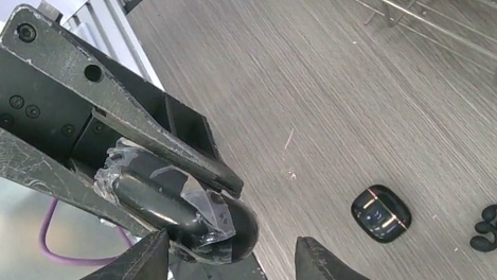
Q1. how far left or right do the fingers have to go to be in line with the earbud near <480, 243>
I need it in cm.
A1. right: 21.1

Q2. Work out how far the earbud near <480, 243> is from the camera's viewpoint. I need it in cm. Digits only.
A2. 35.4

